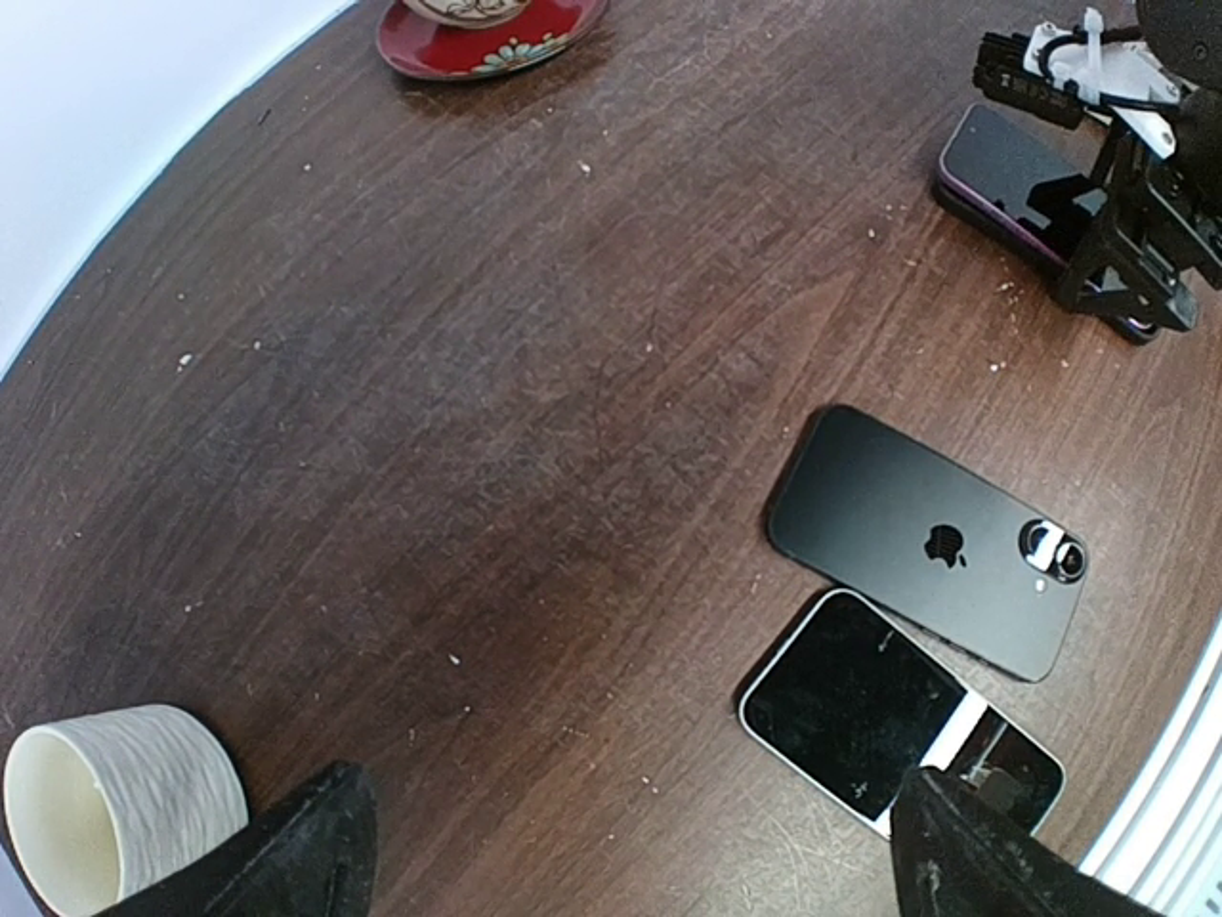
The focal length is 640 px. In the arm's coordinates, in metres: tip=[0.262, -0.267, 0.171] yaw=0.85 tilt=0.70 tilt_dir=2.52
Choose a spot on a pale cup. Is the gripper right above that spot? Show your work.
Pale cup: pixel (119, 803)
Going straight down, the gripper lands at: (666, 718)
Gap right in the picture ≈ -0.206 m
Gap up in the picture ≈ -0.049 m
Picture right, in the arm's axes = (cos(yaw), sin(yaw)) = (cos(0.85), sin(0.85)) = (0.660, 0.751)
Picture up, in the arm's axes = (-sin(yaw), cos(yaw)) = (-0.751, 0.660)
Move = gap right × picture right + gap up × picture up = -0.206 × (0.660, 0.751) + (-0.049) × (-0.751, 0.660) = (-0.099, -0.187) m
Goal = tip + move = (0.262, -0.267) + (-0.099, -0.187) = (0.163, -0.454) m
Length of the move = √((-0.099)² + (-0.187)²) = 0.212 m
Lined up (within 0.02 m)? 0.212 ≥ 0.02, so no
